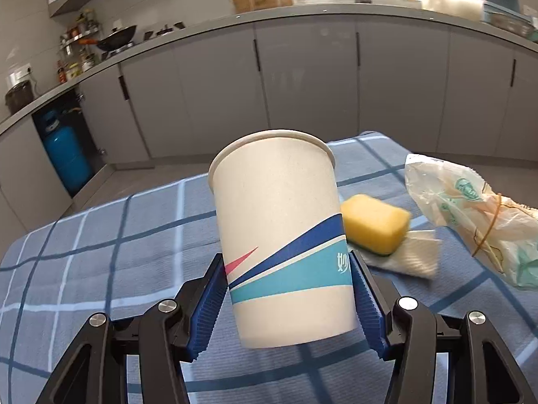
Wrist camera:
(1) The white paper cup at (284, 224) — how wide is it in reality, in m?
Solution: Probably around 0.053 metres.
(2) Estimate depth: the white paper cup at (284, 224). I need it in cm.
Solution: I'd say 9.4 centimetres.
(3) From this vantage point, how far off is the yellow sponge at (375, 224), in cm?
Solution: I'd estimate 21.4 centimetres.
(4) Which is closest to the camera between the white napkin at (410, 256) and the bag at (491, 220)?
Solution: Pretty sure it's the bag.
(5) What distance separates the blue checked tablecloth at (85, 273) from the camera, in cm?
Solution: Roughly 25.8 centimetres.
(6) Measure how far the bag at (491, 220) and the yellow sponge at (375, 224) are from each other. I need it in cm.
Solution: About 10.8 centimetres.
